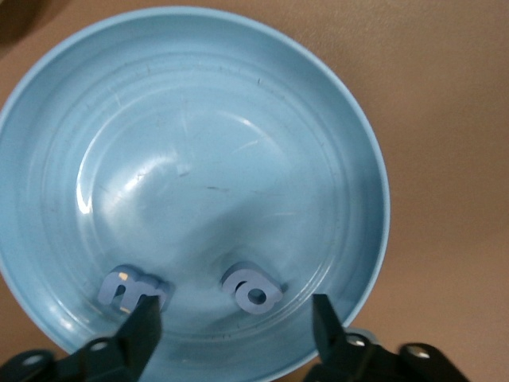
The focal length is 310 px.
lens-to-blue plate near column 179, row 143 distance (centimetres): 16.5
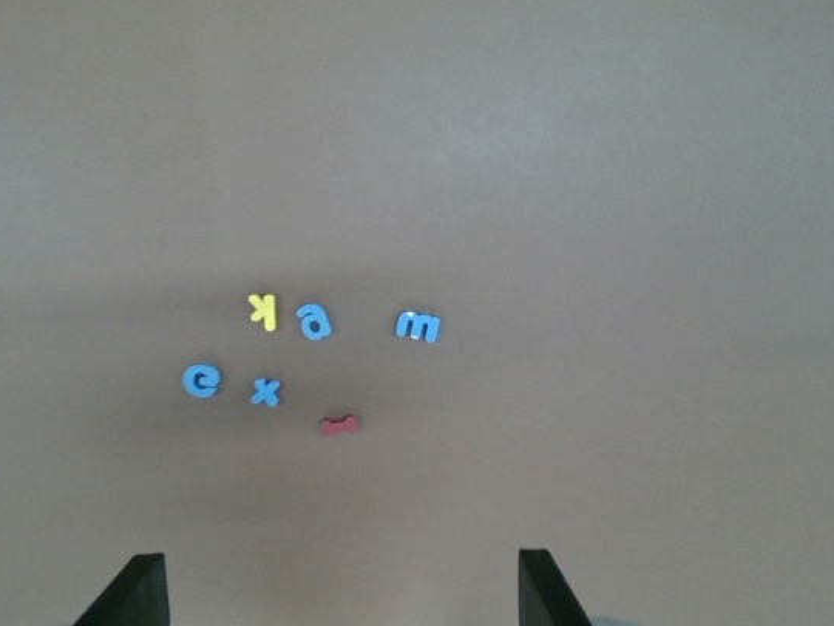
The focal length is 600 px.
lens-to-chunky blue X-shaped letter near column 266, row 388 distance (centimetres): 55.4
